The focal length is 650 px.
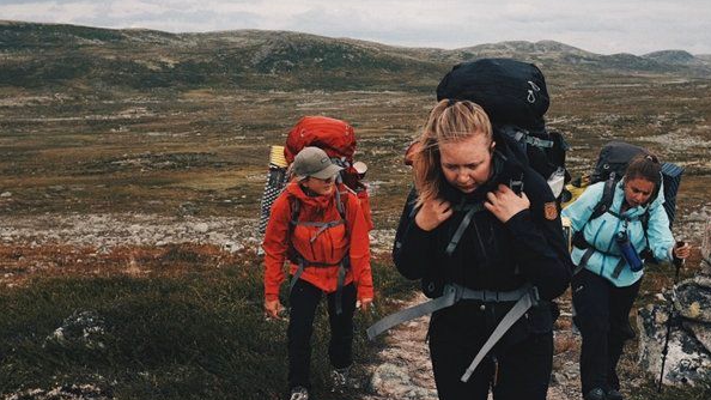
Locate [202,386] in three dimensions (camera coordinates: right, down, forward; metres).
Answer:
(-1.39, 1.71, 5.91)

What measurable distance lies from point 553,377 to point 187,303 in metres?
4.62

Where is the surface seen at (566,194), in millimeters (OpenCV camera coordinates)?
(1903, -44, 5837)

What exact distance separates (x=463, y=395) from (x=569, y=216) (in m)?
2.77

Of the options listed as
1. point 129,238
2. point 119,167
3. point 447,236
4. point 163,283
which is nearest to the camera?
point 447,236

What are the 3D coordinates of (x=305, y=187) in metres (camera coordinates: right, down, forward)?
(-0.40, -0.10, 5.34)

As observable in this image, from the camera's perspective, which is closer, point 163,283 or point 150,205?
point 163,283

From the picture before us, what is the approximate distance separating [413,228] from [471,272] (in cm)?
36

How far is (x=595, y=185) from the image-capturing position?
5596mm

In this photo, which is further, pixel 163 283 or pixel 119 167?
pixel 119 167

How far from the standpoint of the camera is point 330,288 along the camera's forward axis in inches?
220

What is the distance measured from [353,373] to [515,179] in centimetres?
414

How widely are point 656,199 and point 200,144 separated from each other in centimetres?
4680

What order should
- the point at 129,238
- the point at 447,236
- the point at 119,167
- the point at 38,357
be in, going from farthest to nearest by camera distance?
the point at 119,167, the point at 129,238, the point at 38,357, the point at 447,236

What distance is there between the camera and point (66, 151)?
45526 mm

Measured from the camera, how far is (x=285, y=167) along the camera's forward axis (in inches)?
264

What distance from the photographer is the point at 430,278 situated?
329cm

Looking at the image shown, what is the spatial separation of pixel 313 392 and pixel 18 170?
119ft

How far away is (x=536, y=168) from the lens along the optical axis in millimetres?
3426

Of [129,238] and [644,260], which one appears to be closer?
[644,260]

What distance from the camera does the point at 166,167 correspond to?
3767 cm

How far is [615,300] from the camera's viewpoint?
5.58m

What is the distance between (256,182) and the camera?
32.3 m
